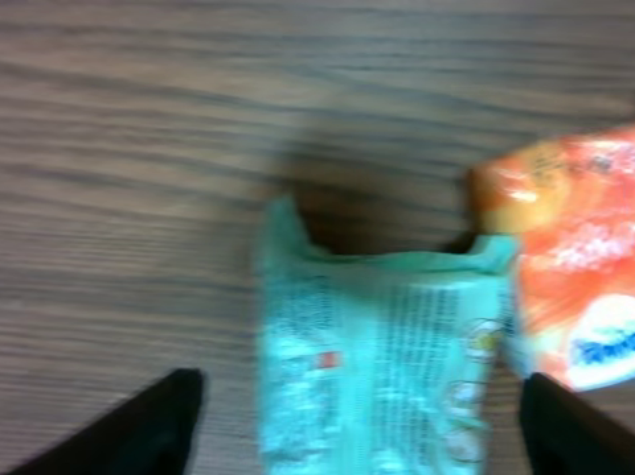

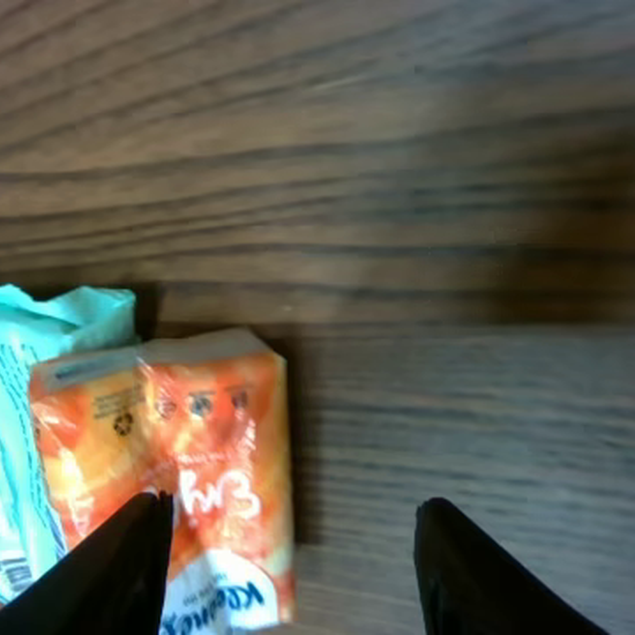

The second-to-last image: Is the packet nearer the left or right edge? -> right
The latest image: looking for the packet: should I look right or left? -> left
